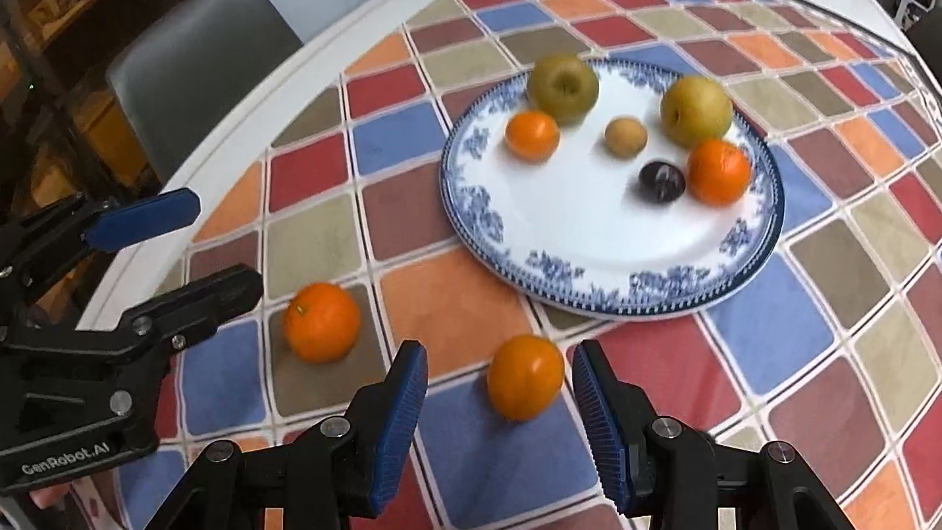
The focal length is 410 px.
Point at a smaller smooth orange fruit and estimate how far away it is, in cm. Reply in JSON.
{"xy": [532, 133], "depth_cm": 23.8}
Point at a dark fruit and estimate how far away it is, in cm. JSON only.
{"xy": [663, 184], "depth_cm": 21.2}
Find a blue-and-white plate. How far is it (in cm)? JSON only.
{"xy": [565, 229], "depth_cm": 22.4}
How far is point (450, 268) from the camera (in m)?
0.222
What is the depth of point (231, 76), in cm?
61.6
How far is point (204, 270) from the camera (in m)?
0.242
